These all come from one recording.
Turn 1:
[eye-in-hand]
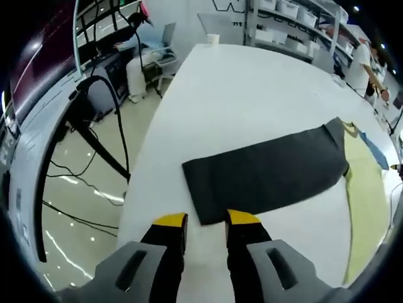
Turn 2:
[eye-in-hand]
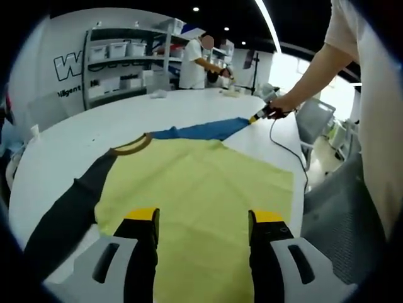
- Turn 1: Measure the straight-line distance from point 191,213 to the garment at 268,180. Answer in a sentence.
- The 3D distance between point 191,213 and the garment at 268,180 comes to 11.5 cm.
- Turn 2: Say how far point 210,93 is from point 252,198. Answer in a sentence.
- The 3D distance between point 210,93 and point 252,198 comes to 123.6 cm.
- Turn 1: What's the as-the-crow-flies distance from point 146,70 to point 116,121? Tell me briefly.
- Straight-line distance, point 146,70 to point 116,121: 80.7 cm.
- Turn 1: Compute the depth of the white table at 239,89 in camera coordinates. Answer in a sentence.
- By my estimate, the white table at 239,89 is 31.1 cm from the camera.
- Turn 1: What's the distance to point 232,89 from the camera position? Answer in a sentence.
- Looking through the camera, point 232,89 is about 30.8 cm away.
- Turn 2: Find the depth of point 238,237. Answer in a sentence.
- Relative to the camera, point 238,237 sits at a depth of 16.4 cm.
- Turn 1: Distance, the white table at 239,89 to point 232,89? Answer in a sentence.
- distance from the white table at 239,89 to point 232,89 is roughly 2.0 cm
